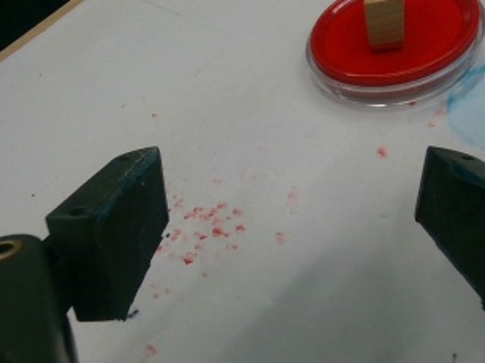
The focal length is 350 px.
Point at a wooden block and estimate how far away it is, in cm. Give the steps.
Location: (389, 32)
Endpoints: (366, 26), (403, 26)
Span in pixels = 403 - 366 = 37 px
Actual span ≈ 1.5 cm
Distance = focal length · actual span / span in pixels = 350 · 1.5 / 37 = 14.2 cm
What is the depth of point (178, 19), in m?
0.265
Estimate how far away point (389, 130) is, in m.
0.149
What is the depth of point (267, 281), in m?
0.129
